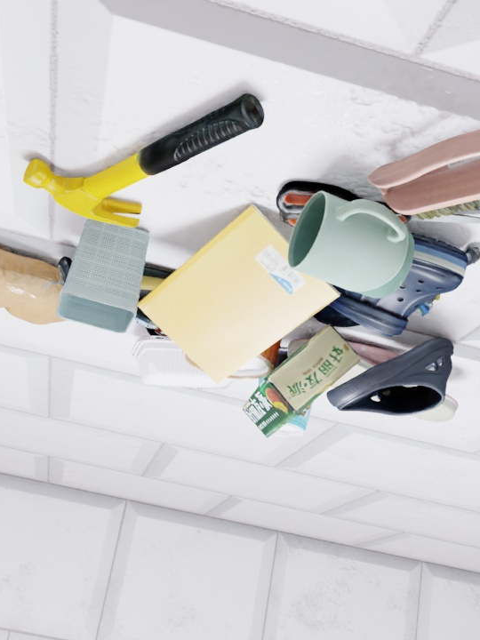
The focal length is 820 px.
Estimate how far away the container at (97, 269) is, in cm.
99.4
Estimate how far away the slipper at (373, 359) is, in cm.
123.0
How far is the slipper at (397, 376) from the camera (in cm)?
107.0
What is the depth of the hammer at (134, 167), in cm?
81.9
